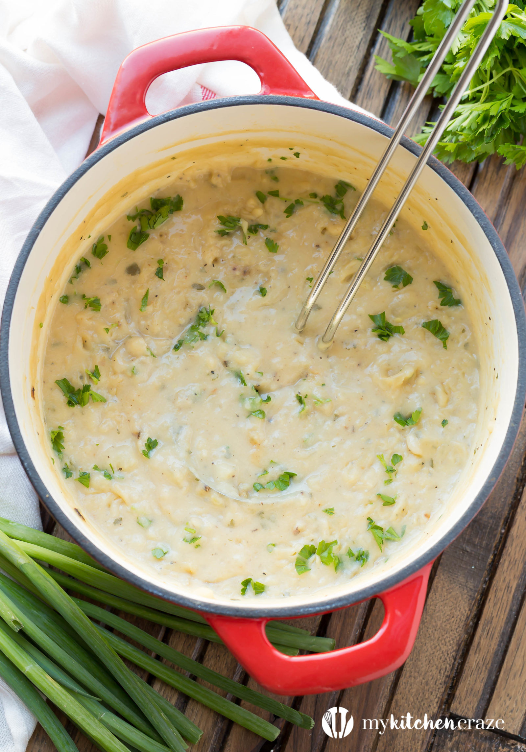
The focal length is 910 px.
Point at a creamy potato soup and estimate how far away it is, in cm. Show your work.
Location: (256, 388)
Endpoints: (72, 275), (448, 497)
Span in the image = √((448 − 72)² + (497 − 275)²) = 437 px
Actual span ≈ 23.3 cm
Distance = focal length × actual span ÷ span in the image = 910 × 23.3 ÷ 437 = 48.5 cm
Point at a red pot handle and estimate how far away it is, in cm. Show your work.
Location: (331, 662)
Endpoints: (243, 664), (417, 628)
Span in the image = √((417 − 243)² + (664 − 628)²) = 178 px
Actual span ≈ 8.1 cm
Distance = focal length × actual span ÷ span in the image = 910 × 8.1 ÷ 178 = 41.4 cm
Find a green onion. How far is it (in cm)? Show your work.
Location: (191, 664)
Endpoints: (74, 599), (311, 727)
Span in the image = √((311 − 74)² + (727 − 599)²) = 269 px
Actual span ≈ 14.1 cm
Distance = focal length × actual span ÷ span in the image = 910 × 14.1 ÷ 269 = 47.7 cm
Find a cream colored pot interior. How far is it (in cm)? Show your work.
Location: (253, 145)
Endpoints: (39, 235), (513, 329)
Span in the image = √((513 − 39)² + (329 − 235)²) = 483 px
Actual span ≈ 24.8 cm
Distance = focal length × actual span ÷ span in the image = 910 × 24.8 ÷ 483 = 46.7 cm
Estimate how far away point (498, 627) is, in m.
0.504
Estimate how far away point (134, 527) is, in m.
0.470
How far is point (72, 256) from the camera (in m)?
0.481
